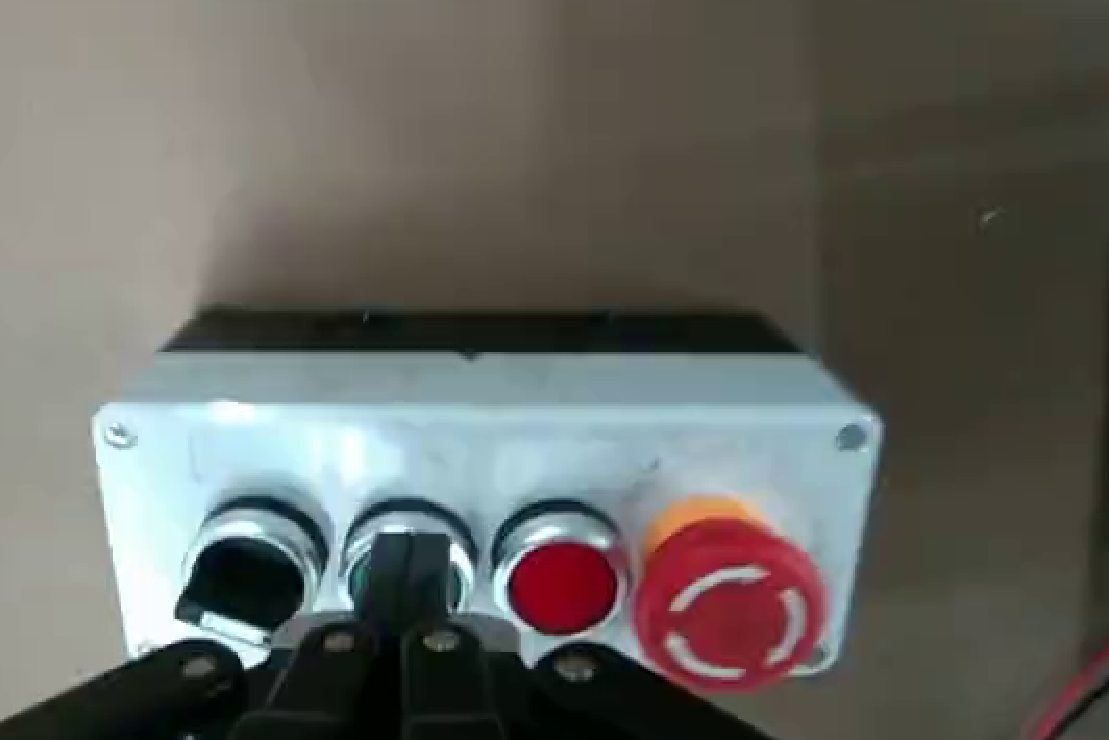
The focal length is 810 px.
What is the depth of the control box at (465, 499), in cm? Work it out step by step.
Real size ≈ 16.8 cm
Opposite edges: (104, 498), (867, 501)
Apparent size = √((867 − 104)² + (501 − 498)²) = 763 px
Depth = focal length × real size ÷ apparent size = 810 × 16.8 ÷ 763 = 17.8 cm
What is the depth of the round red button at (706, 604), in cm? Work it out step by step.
Real size ≈ 3.7 cm
Opposite edges: (636, 604), (824, 604)
Apparent size = 824 − 636 = 188 px
Depth = focal length × real size ÷ apparent size = 810 × 3.7 ÷ 188 = 15.9 cm
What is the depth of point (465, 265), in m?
0.228
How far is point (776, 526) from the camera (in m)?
0.177
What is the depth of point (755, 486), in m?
0.174
